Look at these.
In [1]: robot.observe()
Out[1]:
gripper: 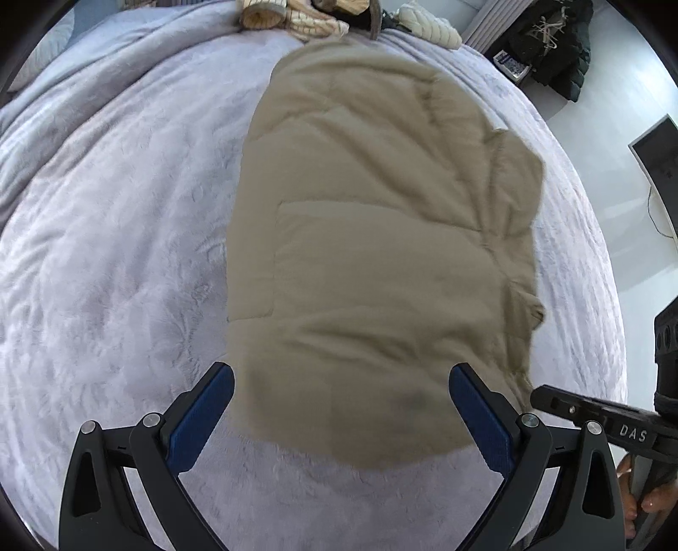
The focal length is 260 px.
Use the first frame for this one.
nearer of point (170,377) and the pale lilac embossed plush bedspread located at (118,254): point (170,377)
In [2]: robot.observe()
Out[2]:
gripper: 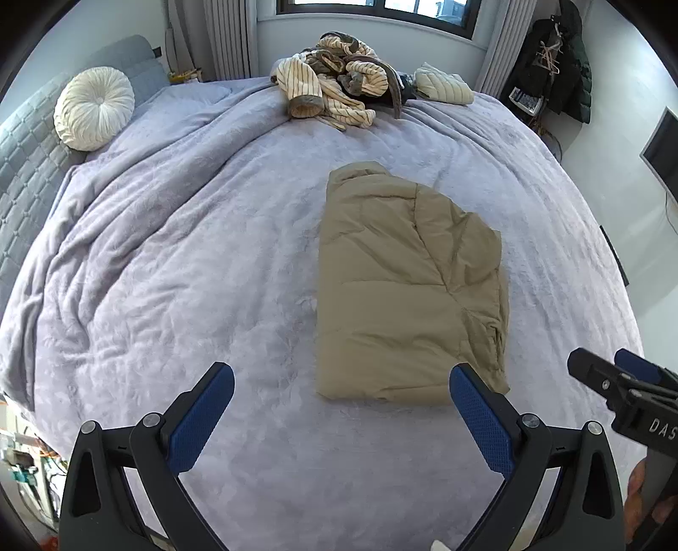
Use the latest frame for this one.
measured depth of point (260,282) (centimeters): 42.3
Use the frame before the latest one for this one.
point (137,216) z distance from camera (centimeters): 20.6
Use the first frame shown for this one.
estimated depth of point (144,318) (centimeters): 16.7
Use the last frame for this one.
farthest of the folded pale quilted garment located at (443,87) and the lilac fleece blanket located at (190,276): folded pale quilted garment
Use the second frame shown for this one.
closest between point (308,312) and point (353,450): point (353,450)
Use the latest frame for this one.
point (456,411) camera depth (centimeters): 30.9
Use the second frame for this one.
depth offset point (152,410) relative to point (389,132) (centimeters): -38.0
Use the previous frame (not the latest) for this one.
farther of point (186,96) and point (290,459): point (186,96)
